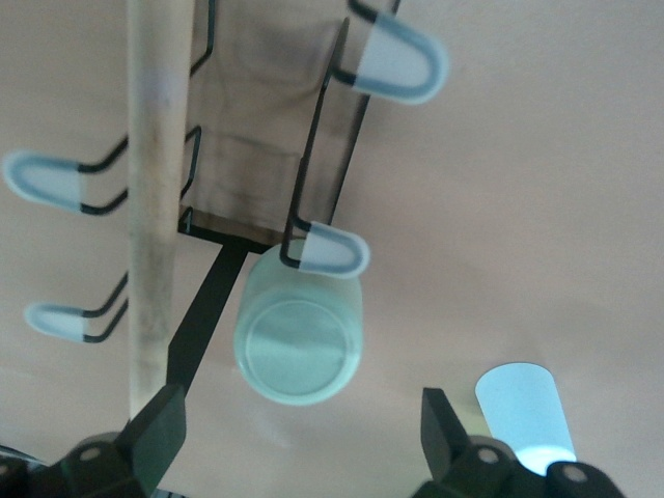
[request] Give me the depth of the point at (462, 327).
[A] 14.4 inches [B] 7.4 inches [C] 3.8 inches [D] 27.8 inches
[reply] A
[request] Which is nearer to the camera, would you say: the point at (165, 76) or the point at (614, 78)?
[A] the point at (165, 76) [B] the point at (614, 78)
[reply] A
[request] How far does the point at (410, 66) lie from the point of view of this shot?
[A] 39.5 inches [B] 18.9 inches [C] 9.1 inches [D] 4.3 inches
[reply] D
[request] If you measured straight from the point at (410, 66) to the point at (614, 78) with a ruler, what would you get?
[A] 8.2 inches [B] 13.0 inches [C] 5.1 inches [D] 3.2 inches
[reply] A
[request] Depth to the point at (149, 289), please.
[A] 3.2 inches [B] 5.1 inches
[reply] B
